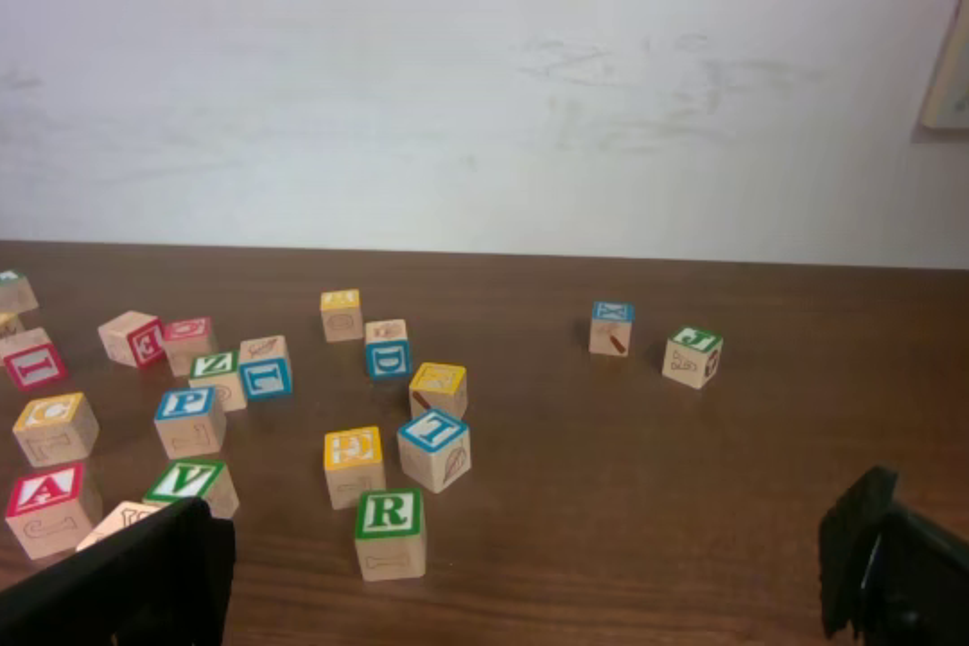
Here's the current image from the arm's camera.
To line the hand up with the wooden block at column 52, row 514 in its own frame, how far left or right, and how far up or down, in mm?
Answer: 223 millimetres left; 135 millimetres down.
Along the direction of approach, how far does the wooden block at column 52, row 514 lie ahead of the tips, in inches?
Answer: 5.8 inches.
